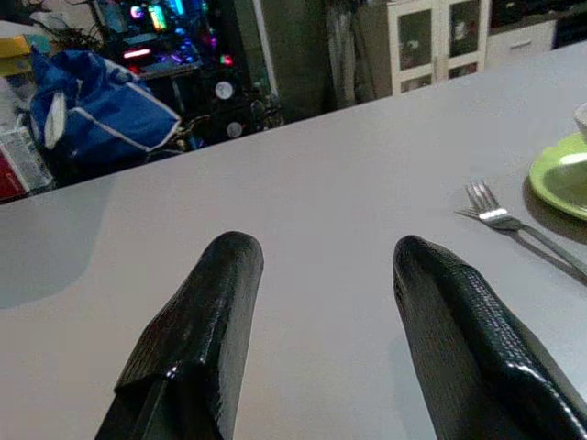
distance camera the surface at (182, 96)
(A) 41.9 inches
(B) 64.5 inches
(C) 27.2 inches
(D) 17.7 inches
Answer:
A
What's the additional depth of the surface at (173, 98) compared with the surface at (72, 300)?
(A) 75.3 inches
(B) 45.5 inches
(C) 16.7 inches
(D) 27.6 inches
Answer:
D
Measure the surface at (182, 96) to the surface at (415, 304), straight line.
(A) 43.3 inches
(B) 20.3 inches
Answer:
A
